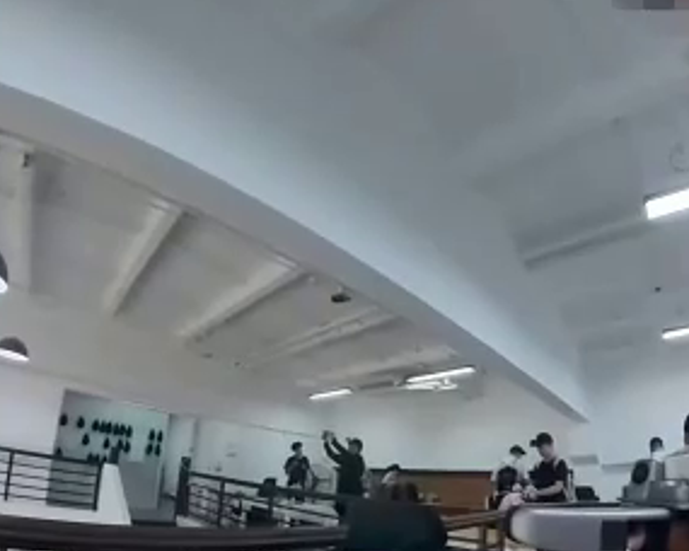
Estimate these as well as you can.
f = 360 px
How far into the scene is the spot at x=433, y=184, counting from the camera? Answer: ~267.1 cm.
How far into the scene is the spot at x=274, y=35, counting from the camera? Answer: ~197.6 cm.
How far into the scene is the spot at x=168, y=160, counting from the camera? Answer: ~119.1 cm.
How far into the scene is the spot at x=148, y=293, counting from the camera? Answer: ~529.8 cm.
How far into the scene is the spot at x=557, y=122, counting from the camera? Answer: ~260.4 cm.
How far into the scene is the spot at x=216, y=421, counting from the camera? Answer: ~621.6 cm.
